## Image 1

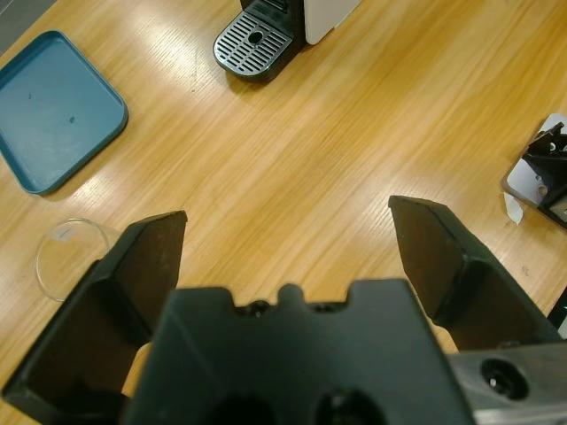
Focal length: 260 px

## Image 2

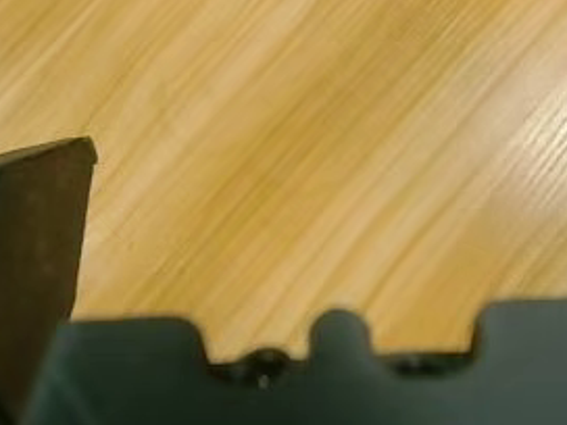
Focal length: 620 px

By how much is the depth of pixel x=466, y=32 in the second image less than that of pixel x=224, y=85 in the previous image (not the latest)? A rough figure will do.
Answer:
5cm.
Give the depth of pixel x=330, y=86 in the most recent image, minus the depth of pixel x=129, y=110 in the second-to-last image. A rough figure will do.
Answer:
-5cm.
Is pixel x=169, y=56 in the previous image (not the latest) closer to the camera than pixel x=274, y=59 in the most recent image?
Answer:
No.
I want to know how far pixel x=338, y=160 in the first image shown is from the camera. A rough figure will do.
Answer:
30cm.
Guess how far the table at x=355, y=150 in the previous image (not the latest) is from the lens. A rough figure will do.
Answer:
31cm.
